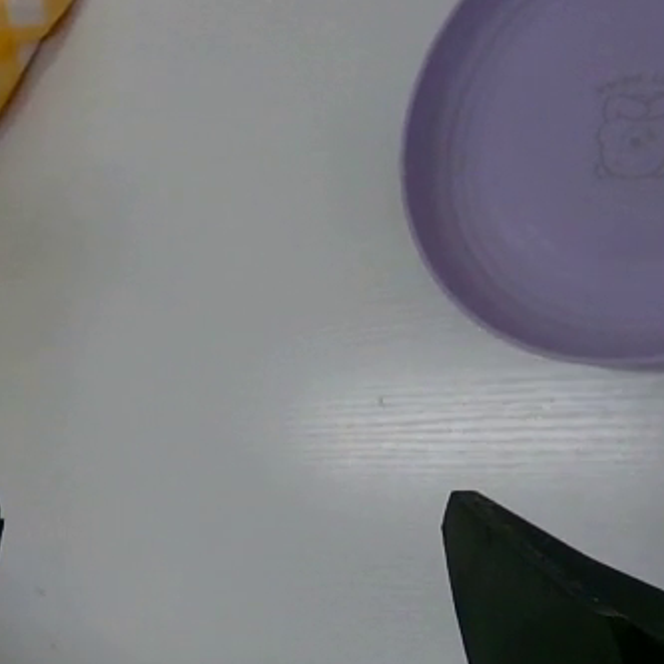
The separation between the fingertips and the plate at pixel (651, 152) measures 271 mm.
